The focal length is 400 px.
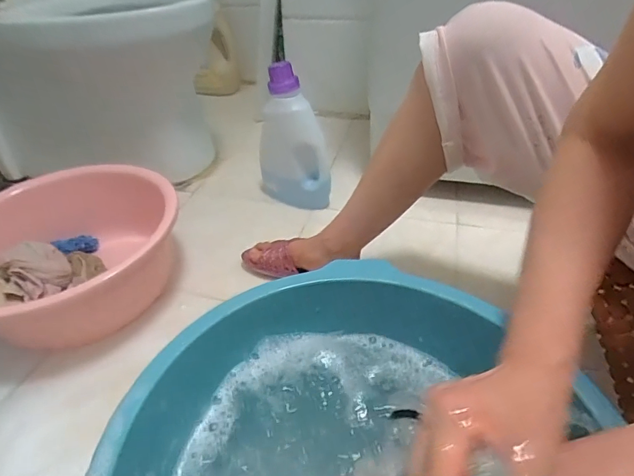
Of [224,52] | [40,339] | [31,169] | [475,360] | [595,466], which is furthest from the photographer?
[224,52]

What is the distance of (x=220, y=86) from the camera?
1.429 meters

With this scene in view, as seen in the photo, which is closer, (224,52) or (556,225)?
(556,225)

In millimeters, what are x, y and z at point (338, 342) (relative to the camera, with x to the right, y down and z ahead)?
(25, 122, 472)

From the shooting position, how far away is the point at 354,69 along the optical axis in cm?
109.6

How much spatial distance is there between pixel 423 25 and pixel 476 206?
415 millimetres

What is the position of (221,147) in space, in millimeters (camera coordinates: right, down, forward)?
(-270, -254, 1113)

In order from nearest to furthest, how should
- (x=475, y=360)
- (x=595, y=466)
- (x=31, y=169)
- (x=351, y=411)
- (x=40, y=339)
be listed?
(x=595, y=466)
(x=351, y=411)
(x=475, y=360)
(x=40, y=339)
(x=31, y=169)

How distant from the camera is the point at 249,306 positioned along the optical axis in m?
0.420

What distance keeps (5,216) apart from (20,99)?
36.1cm

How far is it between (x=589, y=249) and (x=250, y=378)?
13.09 inches

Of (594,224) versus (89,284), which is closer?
(594,224)

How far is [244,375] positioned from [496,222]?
1.926 ft

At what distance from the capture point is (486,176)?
49.8cm

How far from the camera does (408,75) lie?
37.64 inches

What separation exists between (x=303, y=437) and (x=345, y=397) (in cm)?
5.9

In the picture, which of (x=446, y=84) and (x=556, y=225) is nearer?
(x=556, y=225)

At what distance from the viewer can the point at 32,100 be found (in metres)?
0.896

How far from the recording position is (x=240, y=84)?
4.807 feet

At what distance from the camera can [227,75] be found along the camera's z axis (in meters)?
1.390

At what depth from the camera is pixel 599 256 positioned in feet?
0.995

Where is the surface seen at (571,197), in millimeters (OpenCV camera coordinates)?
(196, -31, 320)
